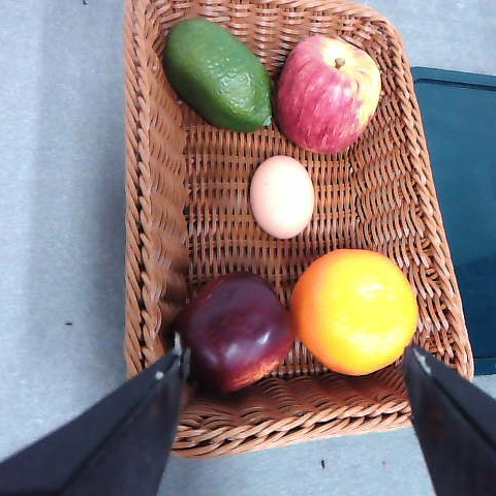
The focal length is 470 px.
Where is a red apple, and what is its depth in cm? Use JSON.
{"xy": [330, 83], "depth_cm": 30.1}
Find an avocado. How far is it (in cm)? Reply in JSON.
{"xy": [215, 72], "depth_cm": 30.3}
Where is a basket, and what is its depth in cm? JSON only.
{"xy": [191, 229], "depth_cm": 31.6}
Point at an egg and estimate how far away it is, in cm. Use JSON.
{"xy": [281, 185], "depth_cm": 30.6}
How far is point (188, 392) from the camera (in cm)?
26.3
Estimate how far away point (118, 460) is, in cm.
8.5
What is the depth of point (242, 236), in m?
0.33
